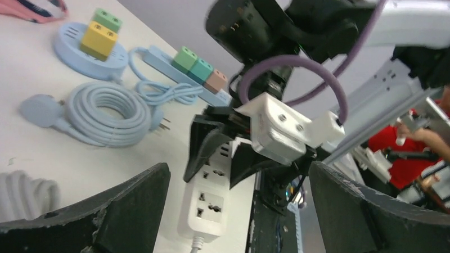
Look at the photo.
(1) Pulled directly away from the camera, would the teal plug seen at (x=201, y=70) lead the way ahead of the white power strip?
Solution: yes
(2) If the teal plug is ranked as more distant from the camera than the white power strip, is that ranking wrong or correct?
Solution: correct
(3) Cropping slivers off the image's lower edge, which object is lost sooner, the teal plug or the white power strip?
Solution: the white power strip
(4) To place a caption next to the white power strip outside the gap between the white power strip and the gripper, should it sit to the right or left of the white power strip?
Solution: left
